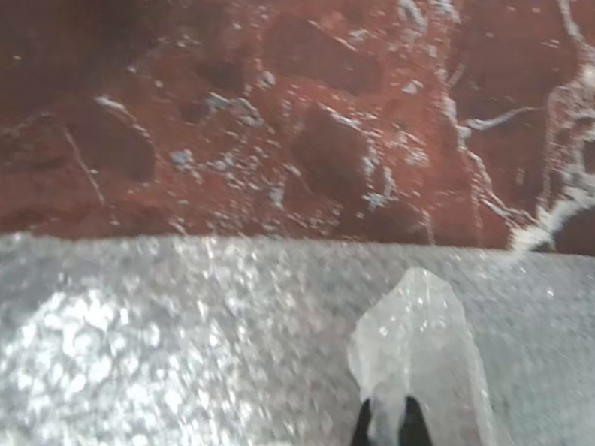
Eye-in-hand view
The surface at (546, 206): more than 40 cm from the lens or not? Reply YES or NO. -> NO.
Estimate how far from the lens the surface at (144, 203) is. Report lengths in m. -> 0.18
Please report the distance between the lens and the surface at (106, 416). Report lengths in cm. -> 19
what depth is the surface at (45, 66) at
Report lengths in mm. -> 160
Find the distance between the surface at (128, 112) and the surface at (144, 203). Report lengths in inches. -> 1
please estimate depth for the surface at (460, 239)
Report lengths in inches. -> 10
